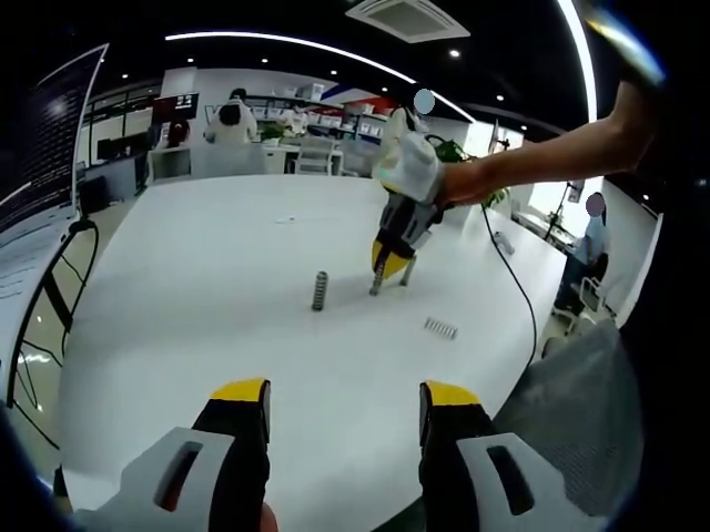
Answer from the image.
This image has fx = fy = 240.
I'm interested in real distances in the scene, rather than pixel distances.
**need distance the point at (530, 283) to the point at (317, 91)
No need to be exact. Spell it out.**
five hundred ninety-two centimetres

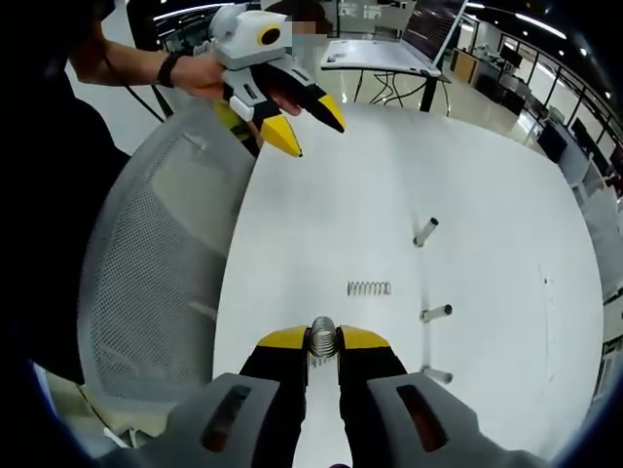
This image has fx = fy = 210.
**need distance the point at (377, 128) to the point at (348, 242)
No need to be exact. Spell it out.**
twenty-nine centimetres

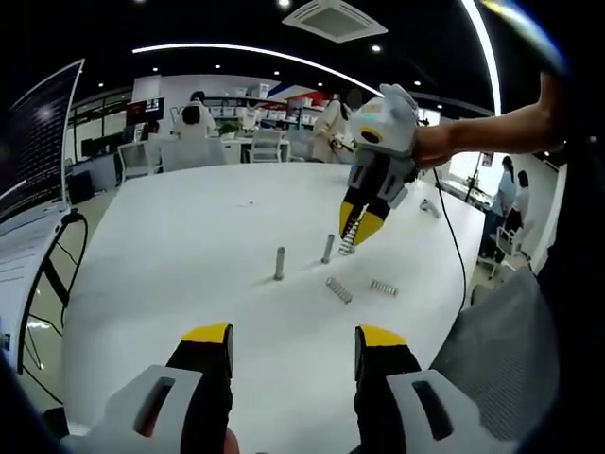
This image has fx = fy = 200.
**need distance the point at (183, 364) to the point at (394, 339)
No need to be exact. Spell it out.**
nine centimetres

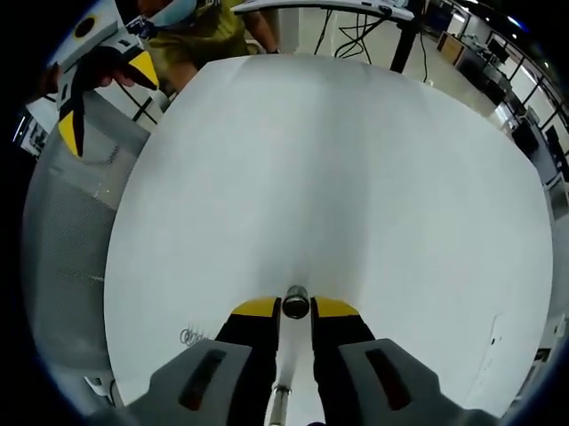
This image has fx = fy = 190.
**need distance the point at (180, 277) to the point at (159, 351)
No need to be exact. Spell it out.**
ten centimetres

